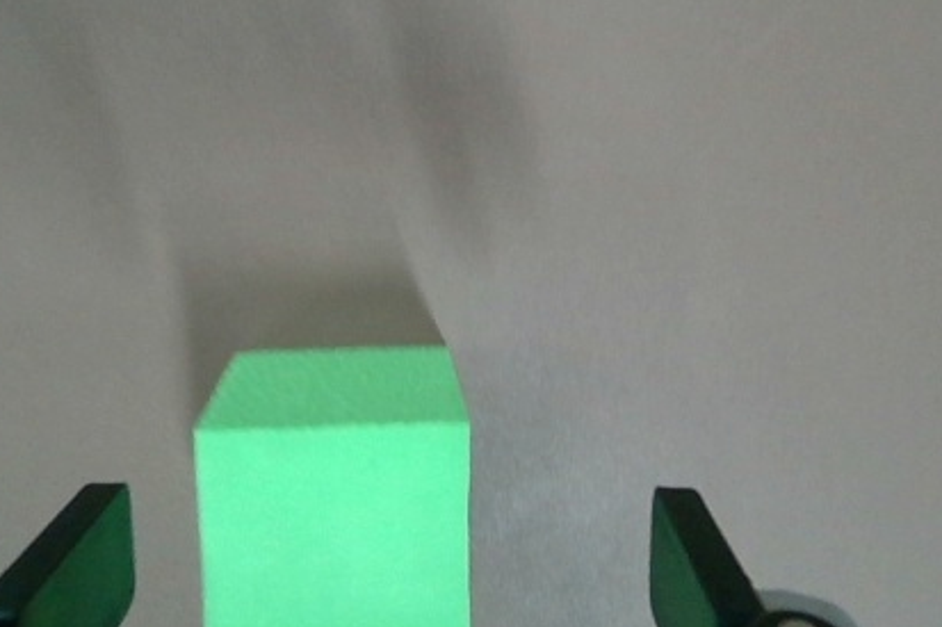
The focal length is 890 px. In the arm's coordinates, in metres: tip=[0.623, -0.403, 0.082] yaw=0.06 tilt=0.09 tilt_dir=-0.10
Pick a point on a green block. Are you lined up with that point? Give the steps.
Green block: at (331, 450)
Spot straight below the gripper: (388, 492)
Offset right in the image ≈ -0.011 m
Offset up in the image ≈ 0.010 m
Image right, in the arm's axes = (cos(yaw), sin(yaw)) = (cos(0.06), sin(0.06)) = (0.998, 0.060)
Image up, in the arm's axes = (-sin(yaw), cos(yaw)) = (-0.060, 0.998)
Move = offset right × image right + offset up × image up = -0.011 × (0.998, 0.060) + 0.010 × (-0.060, 0.998) = (-0.012, 0.009) m
Goal = tip + move = (0.623, -0.403) + (-0.012, 0.009) = (0.611, -0.394) m
Length of the move = √((-0.012)² + 0.009²) = 0.015 m
Lined up (within 0.02 m)? 0.015 < 0.02, so yes
